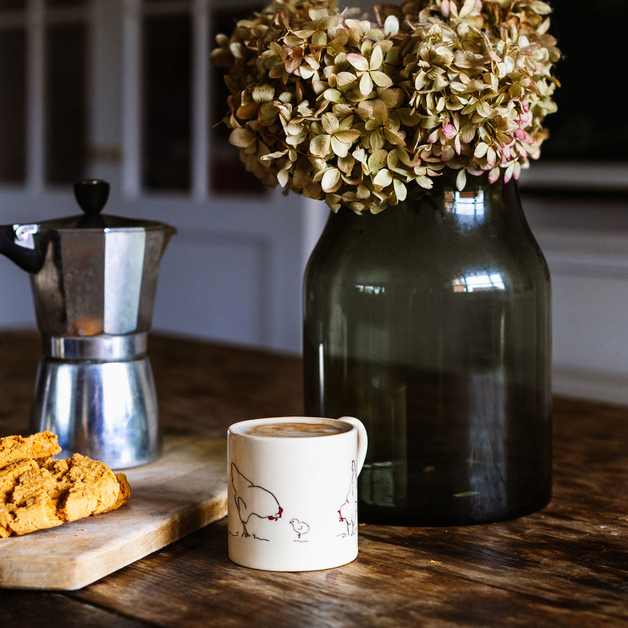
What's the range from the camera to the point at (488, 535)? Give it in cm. 84.9cm
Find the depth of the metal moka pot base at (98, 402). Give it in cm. 95.4cm
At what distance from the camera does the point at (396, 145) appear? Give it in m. 0.821m
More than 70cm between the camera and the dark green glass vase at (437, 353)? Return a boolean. True
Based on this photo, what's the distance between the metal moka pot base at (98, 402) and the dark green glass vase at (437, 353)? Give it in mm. 259mm
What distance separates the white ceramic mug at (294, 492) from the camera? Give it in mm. 776mm
